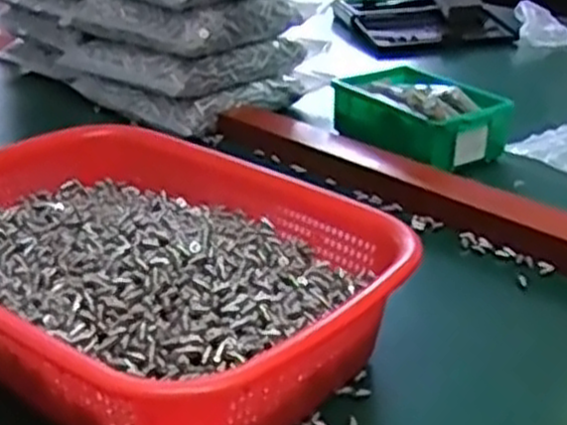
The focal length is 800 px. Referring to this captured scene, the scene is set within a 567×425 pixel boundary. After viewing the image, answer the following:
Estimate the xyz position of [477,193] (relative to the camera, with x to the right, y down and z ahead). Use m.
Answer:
(0.146, -0.015, 0.608)

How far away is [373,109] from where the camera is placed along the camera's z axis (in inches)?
28.29

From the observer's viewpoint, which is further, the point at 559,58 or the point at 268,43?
the point at 559,58

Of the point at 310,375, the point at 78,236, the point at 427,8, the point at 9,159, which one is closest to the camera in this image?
the point at 310,375

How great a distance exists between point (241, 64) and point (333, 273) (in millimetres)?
363

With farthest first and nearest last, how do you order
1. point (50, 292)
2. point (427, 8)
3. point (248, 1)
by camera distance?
point (427, 8)
point (248, 1)
point (50, 292)

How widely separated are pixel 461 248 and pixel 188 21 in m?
0.321

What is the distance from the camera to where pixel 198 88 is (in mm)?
736

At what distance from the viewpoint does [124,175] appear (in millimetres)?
571

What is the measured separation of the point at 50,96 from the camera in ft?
3.295

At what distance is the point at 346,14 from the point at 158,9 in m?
0.532

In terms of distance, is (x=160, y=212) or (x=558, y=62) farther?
(x=558, y=62)

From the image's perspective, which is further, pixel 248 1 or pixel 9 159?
pixel 248 1

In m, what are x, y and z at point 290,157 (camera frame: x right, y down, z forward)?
(0.006, -0.049, 0.711)

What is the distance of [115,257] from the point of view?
1.418ft

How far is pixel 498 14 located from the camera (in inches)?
44.67

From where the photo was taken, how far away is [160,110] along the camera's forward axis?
767 millimetres

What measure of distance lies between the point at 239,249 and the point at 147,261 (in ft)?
0.194

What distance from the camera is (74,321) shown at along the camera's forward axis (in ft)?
1.300

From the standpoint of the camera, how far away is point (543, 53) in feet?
3.532

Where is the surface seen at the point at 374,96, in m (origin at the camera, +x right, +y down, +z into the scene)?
(0.082, -0.104, 0.723)

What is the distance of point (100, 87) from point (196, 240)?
43.1cm

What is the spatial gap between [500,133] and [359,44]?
47.5 cm
